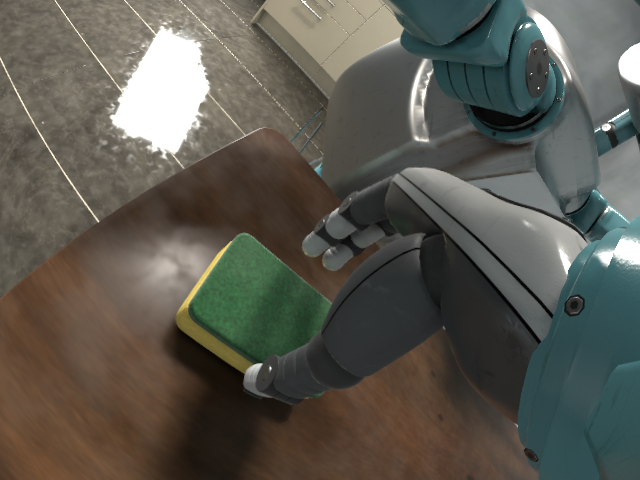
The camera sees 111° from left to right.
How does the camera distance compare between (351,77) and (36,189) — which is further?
(36,189)

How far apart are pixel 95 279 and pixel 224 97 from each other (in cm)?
151.9

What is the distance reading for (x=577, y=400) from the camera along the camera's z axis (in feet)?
0.110

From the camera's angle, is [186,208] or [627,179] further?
[627,179]

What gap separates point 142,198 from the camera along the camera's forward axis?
0.624ft

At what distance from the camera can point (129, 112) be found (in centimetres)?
106.2

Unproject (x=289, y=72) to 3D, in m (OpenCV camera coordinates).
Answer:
(-0.199, -1.092, 1.953)

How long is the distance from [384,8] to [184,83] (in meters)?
1.215

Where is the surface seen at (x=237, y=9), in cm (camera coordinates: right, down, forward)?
(-59.5, -166.2, 192.1)

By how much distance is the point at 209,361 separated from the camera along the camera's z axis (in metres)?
0.177

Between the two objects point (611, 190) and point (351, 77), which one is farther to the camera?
point (611, 190)

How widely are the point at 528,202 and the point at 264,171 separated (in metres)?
0.375

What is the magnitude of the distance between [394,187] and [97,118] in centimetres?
125.9

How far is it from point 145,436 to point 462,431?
1.077 ft

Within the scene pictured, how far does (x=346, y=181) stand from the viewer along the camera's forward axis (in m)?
0.460

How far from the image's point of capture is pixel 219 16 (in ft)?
5.696

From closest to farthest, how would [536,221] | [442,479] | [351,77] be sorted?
[536,221] < [442,479] < [351,77]

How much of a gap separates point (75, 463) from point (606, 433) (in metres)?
0.191

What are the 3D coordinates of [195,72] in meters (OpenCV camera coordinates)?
(-0.608, -0.818, 1.388)

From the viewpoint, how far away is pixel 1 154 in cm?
66.6

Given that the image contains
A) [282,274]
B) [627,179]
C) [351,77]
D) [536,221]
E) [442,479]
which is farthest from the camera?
[627,179]

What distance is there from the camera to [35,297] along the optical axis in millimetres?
124

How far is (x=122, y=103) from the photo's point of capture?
1.053 m
